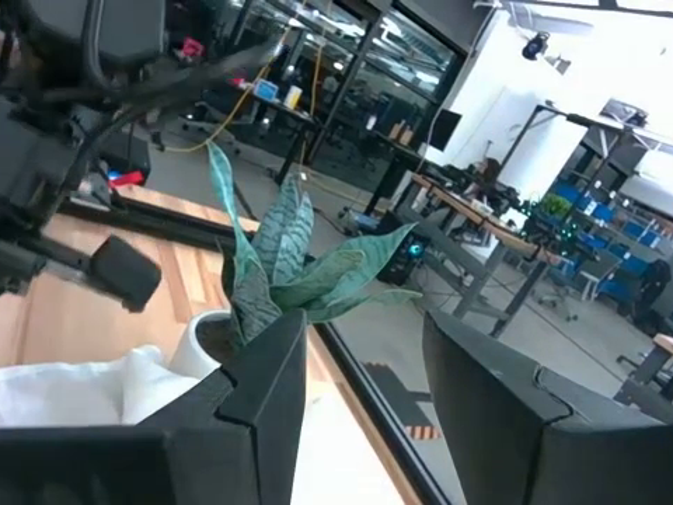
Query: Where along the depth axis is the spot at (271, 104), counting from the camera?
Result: 3.89 metres.
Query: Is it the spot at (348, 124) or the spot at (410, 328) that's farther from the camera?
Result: The spot at (348, 124).
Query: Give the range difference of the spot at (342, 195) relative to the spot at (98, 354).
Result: 4.30 metres.
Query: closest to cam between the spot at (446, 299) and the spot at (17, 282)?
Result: The spot at (17, 282).
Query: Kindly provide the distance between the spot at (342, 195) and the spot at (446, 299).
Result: 1.61 metres.
